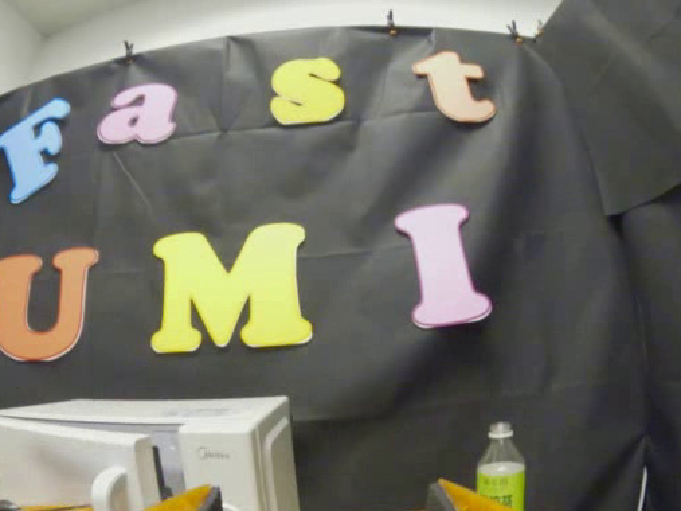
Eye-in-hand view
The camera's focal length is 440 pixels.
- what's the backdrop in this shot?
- It's a black sheet hung on a wall with clips along the top.
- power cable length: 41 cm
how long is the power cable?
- 41 cm
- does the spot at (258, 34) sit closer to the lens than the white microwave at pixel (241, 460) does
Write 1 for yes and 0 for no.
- 0
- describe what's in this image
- A wrist or gripper camera view of a white Midea microwave with its door open and a bottle with a green label, in front of a black backdrop with colorful letters reading "Fast UMI".
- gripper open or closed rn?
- Open
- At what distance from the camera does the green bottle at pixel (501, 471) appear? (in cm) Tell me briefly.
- About 41.5 cm from the camera.
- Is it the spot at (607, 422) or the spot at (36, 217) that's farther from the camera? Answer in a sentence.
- The spot at (36, 217) is the farther one.
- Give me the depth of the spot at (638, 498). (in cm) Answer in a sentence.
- It's about 61.2 cm away.
